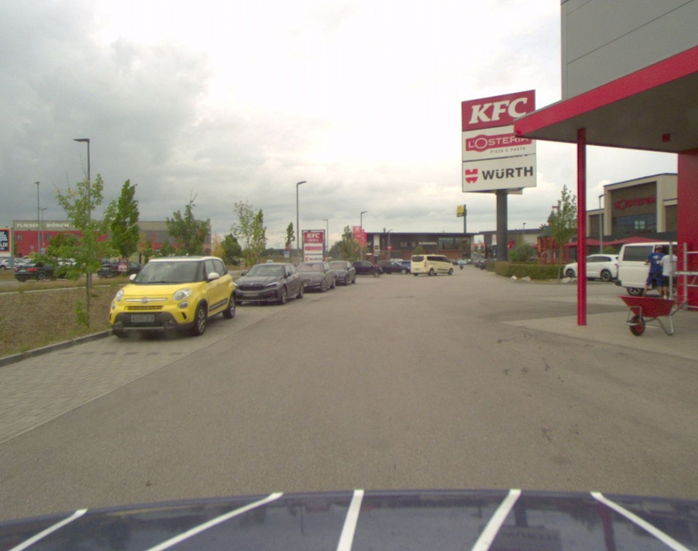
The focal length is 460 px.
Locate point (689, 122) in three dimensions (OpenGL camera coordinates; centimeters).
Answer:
(626, 282, -823)

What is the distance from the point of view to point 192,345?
9429 millimetres

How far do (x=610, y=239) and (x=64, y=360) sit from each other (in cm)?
4834

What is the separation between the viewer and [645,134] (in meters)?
9.16

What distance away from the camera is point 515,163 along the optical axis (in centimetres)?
4960

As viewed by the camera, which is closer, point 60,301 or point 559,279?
point 60,301

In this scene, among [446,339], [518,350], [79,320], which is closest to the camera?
[518,350]

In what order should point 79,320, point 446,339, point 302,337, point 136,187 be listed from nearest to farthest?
point 446,339 < point 302,337 < point 79,320 < point 136,187

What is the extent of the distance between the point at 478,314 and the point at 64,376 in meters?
9.57

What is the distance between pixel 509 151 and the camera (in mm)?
49877

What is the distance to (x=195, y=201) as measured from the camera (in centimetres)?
2279

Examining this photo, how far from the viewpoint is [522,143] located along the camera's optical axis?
32.2ft

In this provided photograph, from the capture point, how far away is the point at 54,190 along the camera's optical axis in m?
15.3

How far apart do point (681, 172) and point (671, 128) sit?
3.40m

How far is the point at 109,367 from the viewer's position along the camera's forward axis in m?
7.62

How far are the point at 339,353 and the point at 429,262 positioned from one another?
1404 inches

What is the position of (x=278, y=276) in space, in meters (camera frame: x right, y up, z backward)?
(-2.51, 0.00, -16.82)

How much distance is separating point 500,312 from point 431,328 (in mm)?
3618

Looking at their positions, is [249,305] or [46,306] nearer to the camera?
[249,305]

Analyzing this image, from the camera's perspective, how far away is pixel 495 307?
47.2ft

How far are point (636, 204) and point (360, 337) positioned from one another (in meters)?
48.8

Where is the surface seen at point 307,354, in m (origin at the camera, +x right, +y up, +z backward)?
(-0.70, -1.35, -8.08)

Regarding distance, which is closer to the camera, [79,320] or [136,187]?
[79,320]
